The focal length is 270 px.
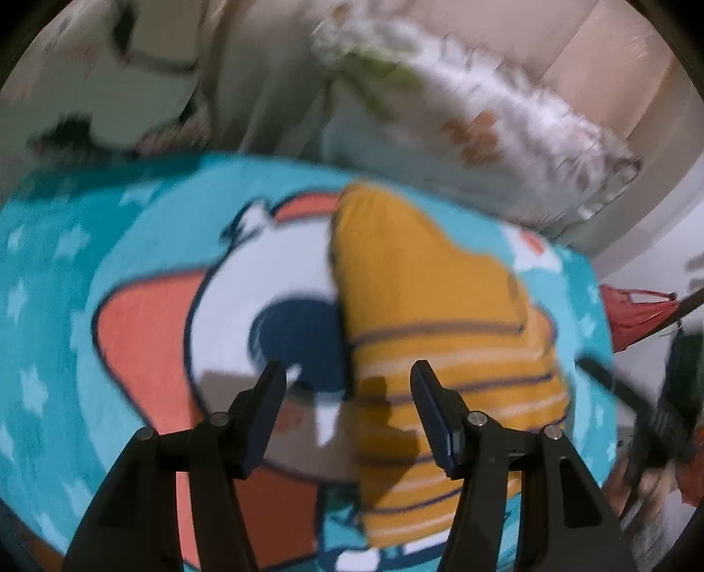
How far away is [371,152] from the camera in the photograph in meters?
0.282

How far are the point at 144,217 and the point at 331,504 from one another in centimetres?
31.3

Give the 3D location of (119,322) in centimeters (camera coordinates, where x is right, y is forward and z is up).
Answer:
(-19.4, 16.7, -2.4)

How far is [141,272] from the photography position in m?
0.190

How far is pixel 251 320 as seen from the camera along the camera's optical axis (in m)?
0.202

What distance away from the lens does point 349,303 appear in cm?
20.7

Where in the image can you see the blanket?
(57, 317)

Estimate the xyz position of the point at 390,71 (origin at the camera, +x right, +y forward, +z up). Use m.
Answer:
(0.037, 0.178, 0.200)

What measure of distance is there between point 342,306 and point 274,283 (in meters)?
0.061

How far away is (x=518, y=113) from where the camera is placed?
0.648ft

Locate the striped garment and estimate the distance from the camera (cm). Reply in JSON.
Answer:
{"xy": [422, 308], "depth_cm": 18.7}

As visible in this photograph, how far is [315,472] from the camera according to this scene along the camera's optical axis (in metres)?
0.168

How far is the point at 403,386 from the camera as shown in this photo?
16.6cm

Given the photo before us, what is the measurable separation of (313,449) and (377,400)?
65mm

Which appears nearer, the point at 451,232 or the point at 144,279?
the point at 144,279

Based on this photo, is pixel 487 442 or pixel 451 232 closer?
pixel 487 442

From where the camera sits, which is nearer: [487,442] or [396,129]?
[487,442]

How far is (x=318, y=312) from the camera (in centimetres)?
22.1

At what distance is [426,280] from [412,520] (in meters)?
0.173
